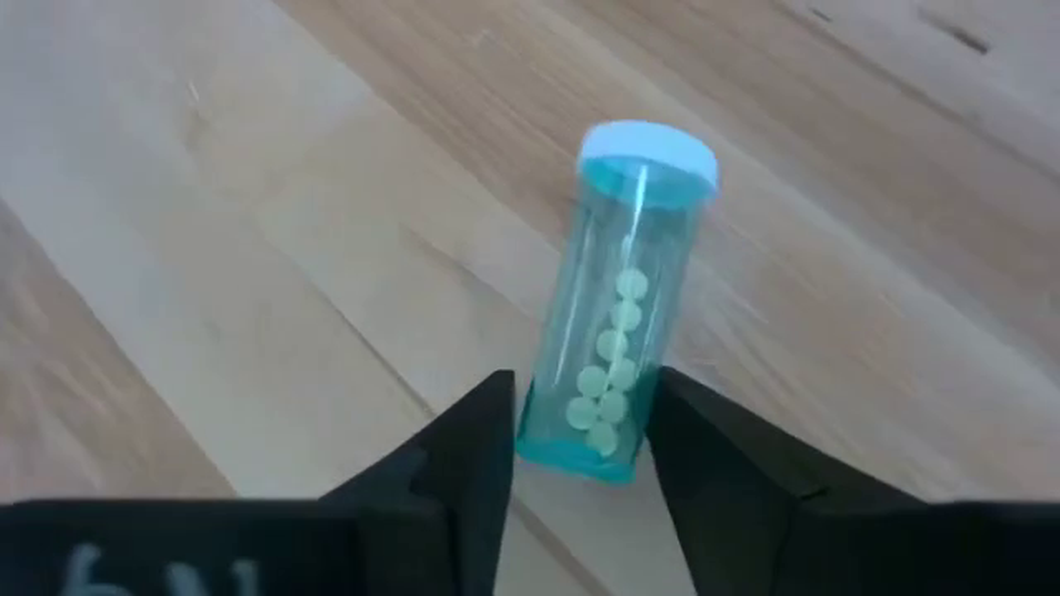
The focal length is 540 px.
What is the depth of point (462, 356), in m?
0.114
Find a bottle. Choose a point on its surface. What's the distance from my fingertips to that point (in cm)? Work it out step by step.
Where the fingertips would meet: pixel (590, 392), depth ≈ 10.9 cm
Bottle: pixel (646, 164), depth ≈ 10.4 cm
Forward = object depth − fingertip depth = 10.4 − 10.9 = -0.5 cm
Right of the fingertips ≈ 1.1 cm
Down from the fingertips ≈ -4.5 cm
Distance = √(forward² + right² + down²) = √((-0.5)² + 1.1² + (-4.5)²) = 4.7 cm
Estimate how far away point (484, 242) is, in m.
0.118
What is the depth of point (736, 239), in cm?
11.0
